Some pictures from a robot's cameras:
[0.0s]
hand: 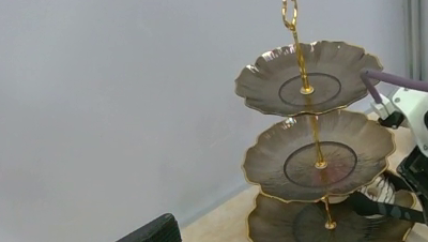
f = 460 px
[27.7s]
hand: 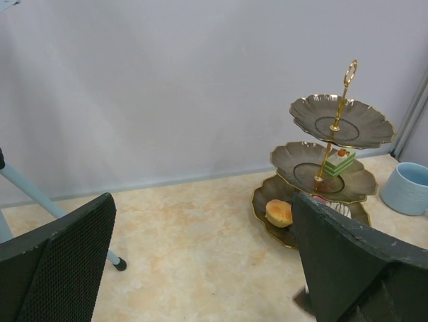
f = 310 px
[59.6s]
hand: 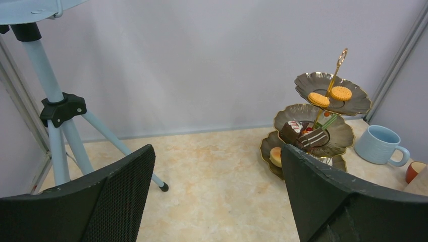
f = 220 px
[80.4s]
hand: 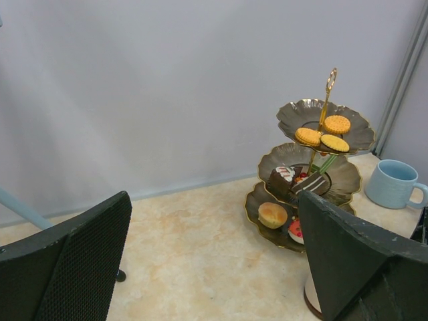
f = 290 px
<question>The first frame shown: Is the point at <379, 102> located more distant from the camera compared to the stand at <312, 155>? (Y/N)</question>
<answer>N</answer>
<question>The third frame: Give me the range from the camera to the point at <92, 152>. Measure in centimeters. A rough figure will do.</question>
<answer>It's roughly 66 cm from the lens.</answer>
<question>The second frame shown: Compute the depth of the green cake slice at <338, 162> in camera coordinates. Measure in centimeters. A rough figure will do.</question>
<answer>61 cm, roughly.</answer>
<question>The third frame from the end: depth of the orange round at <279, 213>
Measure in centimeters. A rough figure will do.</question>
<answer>I'd say 63 cm.</answer>
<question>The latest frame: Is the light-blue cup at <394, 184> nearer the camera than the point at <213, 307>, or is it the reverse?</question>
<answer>The point at <213, 307> is nearer.</answer>
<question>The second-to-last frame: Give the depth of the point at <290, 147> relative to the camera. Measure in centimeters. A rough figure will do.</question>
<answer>Around 13 cm.</answer>
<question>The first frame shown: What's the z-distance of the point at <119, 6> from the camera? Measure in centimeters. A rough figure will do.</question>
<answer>It's about 66 cm away.</answer>
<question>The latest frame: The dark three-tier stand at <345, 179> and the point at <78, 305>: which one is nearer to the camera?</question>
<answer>Closer: the point at <78, 305></answer>
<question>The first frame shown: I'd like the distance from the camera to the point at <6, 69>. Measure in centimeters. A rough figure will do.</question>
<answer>Approximately 62 cm.</answer>
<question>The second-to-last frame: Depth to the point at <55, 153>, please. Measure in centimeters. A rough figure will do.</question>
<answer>32 cm from the camera.</answer>
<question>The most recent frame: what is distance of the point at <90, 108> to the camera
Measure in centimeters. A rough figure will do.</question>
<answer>It's about 61 cm away.</answer>
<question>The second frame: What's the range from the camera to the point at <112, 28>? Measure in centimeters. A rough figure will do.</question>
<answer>Its depth is about 56 cm.</answer>
